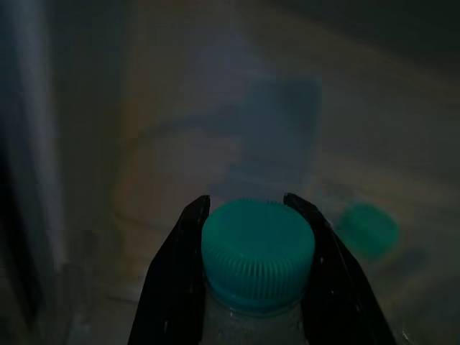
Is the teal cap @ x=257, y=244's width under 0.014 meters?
No.

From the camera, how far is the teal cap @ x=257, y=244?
0.066 meters.

